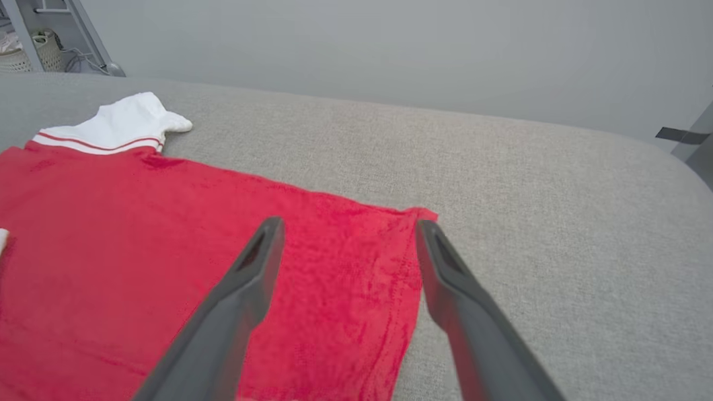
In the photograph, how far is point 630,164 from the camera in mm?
359

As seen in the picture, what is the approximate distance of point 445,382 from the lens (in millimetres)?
198

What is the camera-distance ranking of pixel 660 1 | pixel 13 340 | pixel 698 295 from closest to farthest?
1. pixel 13 340
2. pixel 698 295
3. pixel 660 1

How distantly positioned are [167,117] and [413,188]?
0.29 m

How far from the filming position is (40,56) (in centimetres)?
110.7

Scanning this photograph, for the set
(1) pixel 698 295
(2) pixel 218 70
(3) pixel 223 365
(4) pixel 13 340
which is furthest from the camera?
(2) pixel 218 70

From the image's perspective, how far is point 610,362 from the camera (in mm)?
209

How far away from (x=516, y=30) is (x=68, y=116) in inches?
24.53

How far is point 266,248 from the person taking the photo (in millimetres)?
91

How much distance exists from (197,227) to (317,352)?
143mm

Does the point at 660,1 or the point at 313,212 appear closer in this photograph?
the point at 313,212

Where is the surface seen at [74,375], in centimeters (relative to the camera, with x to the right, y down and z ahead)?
(-17.9, 11.1, 19.2)

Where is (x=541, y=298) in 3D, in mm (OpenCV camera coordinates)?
(129, 69, 237)

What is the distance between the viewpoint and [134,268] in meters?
0.24

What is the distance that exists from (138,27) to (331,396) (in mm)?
847

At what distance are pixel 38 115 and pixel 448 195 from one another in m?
0.51

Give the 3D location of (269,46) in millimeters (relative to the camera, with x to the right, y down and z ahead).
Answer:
(-170, -297, 624)

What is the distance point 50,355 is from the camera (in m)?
0.20

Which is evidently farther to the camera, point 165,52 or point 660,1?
point 165,52

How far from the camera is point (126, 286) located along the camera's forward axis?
230 millimetres

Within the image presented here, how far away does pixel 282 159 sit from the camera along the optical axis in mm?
330

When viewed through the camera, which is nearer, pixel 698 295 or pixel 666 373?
pixel 666 373

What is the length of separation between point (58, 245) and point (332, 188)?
234 mm
